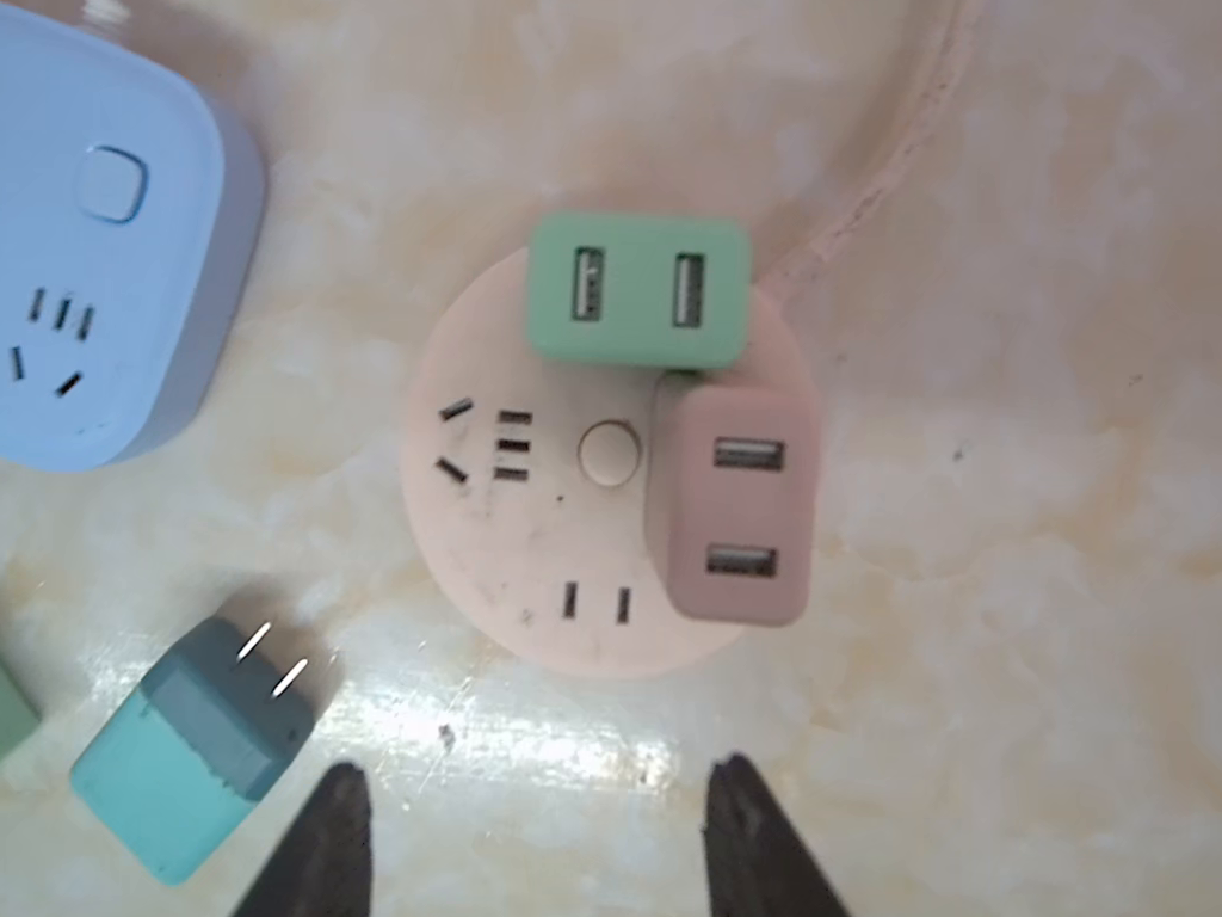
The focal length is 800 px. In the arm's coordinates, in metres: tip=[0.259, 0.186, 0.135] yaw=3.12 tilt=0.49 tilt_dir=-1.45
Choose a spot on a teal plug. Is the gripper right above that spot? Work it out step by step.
Teal plug: pixel (633, 282)
Spot straight below the gripper: (555, 590)
Gap right in the image ≈ 0.016 m
Gap up in the image ≈ 0.063 m
Image right, in the arm's axes = (cos(yaw), sin(yaw)) = (cos(3.12), sin(3.12)) = (-1.000, 0.022)
Image up, in the arm's axes = (-sin(yaw), cos(yaw)) = (-0.022, -1.000)
Move = gap right · image right + gap up · image up = 0.016 · (-1.000, 0.022) + 0.063 · (-0.022, -1.000) = (-0.017, -0.063) m
New position = tip + move = (0.259, 0.186) + (-0.017, -0.063) = (0.242, 0.123) m
Distance to move = √((-0.017)² + (-0.063)²) = 0.065 m
Lined up (within 0.02 m)? 0.065 ≥ 0.02, so no
